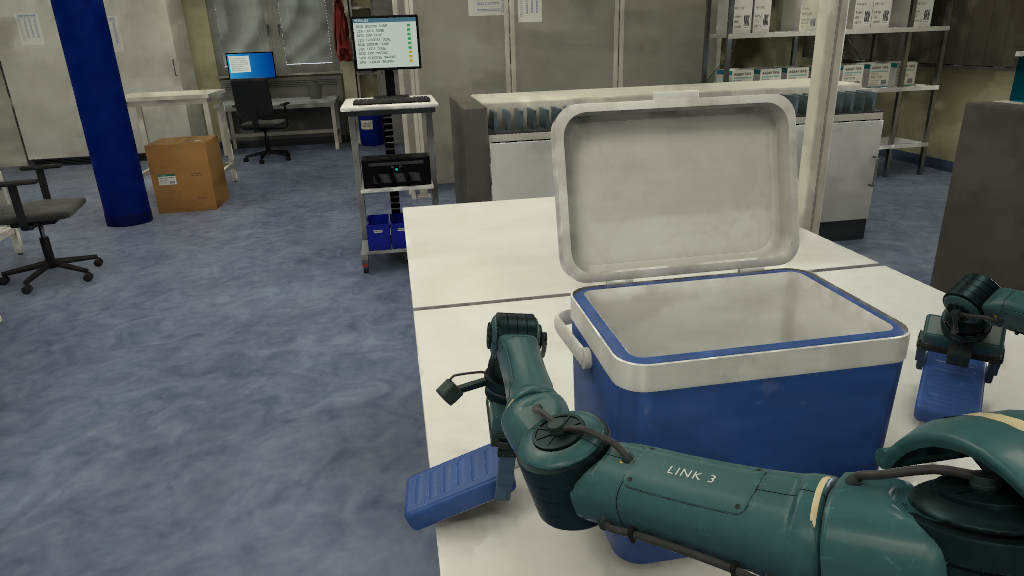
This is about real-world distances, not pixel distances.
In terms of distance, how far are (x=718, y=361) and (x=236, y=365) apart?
2.72 meters

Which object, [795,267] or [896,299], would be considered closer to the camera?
[896,299]

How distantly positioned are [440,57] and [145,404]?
4060 millimetres

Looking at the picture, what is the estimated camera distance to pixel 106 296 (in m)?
3.92

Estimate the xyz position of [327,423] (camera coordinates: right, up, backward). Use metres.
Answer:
(-0.697, -0.512, -2.545)

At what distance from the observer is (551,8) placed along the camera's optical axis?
19.205 feet

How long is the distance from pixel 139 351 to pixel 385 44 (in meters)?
2.21

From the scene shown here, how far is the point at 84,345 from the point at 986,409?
11.806 ft

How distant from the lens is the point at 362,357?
3.06m

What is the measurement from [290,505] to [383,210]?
3812mm

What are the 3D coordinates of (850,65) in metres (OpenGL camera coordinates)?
(2.935, 1.929, -5.841)

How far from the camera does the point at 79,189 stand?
6926 mm

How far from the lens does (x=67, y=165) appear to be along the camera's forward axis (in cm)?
836.6

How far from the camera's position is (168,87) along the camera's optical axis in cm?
821.0

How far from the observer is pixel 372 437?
8.025 feet

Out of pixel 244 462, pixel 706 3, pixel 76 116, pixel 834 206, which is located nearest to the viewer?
pixel 244 462

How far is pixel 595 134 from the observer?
1.00 meters

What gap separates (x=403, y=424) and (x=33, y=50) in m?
8.09

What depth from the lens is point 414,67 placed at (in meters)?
4.13

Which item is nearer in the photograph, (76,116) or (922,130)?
(922,130)

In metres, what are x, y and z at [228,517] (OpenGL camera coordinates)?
(-0.867, -0.702, -2.060)

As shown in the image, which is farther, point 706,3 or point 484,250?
point 706,3

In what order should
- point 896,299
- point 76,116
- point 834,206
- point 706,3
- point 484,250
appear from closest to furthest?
point 896,299, point 484,250, point 834,206, point 706,3, point 76,116
